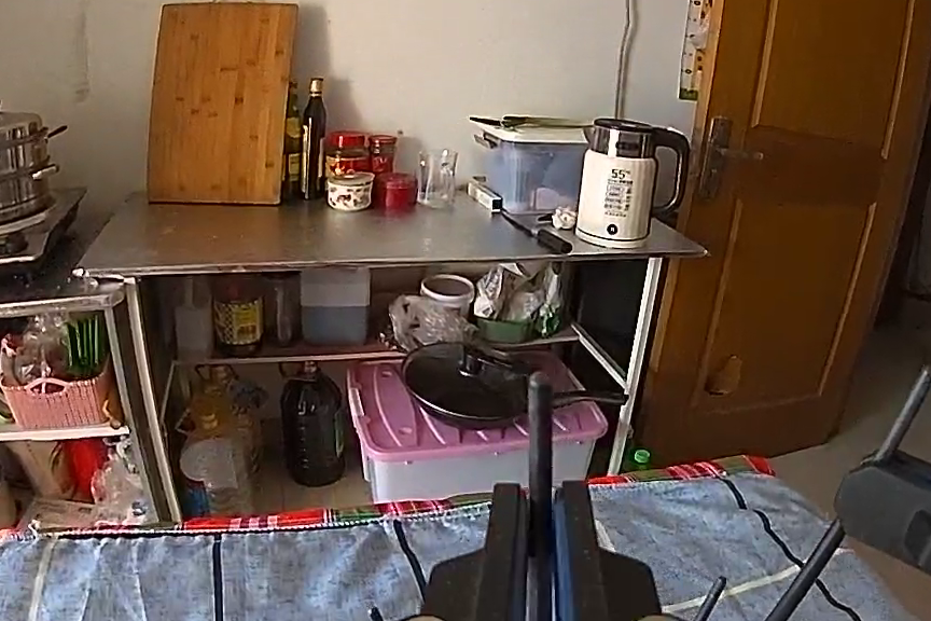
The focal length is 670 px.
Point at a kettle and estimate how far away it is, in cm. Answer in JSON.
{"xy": [620, 165], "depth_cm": 121.8}
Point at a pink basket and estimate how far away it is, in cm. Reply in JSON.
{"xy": [51, 404], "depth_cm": 94.7}
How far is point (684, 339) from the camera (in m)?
1.589
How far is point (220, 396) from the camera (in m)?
1.405
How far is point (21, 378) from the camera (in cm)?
92.6
